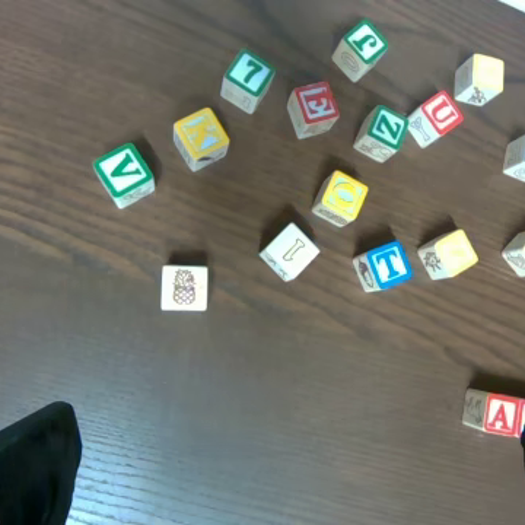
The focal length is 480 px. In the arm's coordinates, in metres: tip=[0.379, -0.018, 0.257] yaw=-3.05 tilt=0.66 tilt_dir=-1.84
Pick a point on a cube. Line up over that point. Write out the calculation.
Cube: at (289, 253)
Where the gripper would land: (198, 362)
Gap right in the image ≈ 0.058 m
Gap up in the image ≈ 0.079 m
Image right, in the arm's axes = (cos(yaw), sin(yaw)) = (cos(-3.05), sin(-3.05)) = (-0.996, -0.091)
Image up, in the arm's axes = (-sin(yaw), cos(yaw)) = (0.091, -0.996)
Move = gap right · image right + gap up · image up = 0.058 · (-0.996, -0.091) + 0.079 · (0.091, -0.996) = (-0.051, -0.084) m
Target = tip + move = (0.379, -0.018) + (-0.051, -0.084) = (0.328, -0.102) m
Distance to move = √((-0.051)² + (-0.084)²) = 0.098 m
Lined up to begin with (within 0.02 m)? 0.098 ≥ 0.02, so no
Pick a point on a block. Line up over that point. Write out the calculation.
Block: at (201, 140)
Where the gripper would land: (198, 362)
Gap right in the image ≈ -0.007 m
Gap up in the image ≈ 0.156 m
Image right, in the arm's axes = (cos(yaw), sin(yaw)) = (cos(-3.05), sin(-3.05)) = (-0.996, -0.091)
Image up, in the arm's axes = (-sin(yaw), cos(yaw)) = (0.091, -0.996)
Move = gap right · image right + gap up · image up = -0.007 · (-0.996, -0.091) + 0.156 · (0.091, -0.996) = (0.021, -0.155) m
Target = tip + move = (0.379, -0.018) + (0.021, -0.155) = (0.400, -0.173) m
Distance to move = √(0.021² + (-0.155)²) = 0.156 m
Lined up to begin with (within 0.02 m)? 0.156 ≥ 0.02, so no
